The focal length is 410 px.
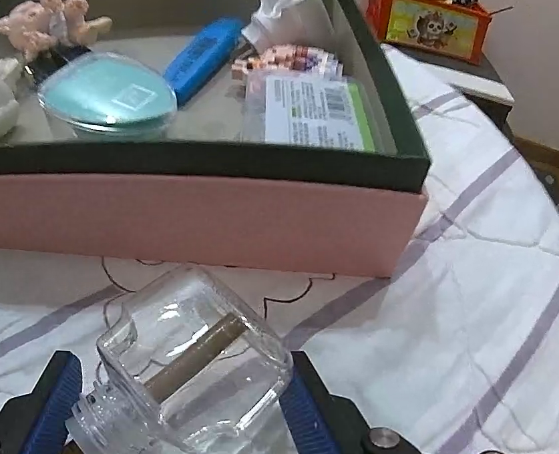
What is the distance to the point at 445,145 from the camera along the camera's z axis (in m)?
0.223

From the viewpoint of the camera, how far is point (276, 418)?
0.123 meters

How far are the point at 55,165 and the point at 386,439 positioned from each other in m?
0.126

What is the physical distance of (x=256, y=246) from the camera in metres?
0.150

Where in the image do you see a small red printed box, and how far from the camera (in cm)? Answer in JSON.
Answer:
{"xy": [429, 24], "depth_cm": 96.4}

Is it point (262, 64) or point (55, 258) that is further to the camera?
point (262, 64)

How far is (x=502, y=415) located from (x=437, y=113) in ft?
0.592

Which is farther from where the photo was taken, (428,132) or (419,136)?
(428,132)

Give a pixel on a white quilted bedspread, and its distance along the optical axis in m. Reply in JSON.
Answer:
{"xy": [486, 334], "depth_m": 0.148}

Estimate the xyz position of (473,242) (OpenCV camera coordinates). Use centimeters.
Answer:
(9.2, 0.6, 17.8)

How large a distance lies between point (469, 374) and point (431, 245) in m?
0.059

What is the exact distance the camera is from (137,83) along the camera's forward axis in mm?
179

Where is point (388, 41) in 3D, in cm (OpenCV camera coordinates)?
(32.1, -50.2, 102.5)

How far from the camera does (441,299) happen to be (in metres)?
0.157

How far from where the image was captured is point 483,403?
5.10 inches

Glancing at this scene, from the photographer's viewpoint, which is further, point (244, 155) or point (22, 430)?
point (244, 155)

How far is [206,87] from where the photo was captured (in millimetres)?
239

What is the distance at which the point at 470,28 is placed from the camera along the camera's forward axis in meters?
0.947

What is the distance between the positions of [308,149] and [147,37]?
0.761 feet
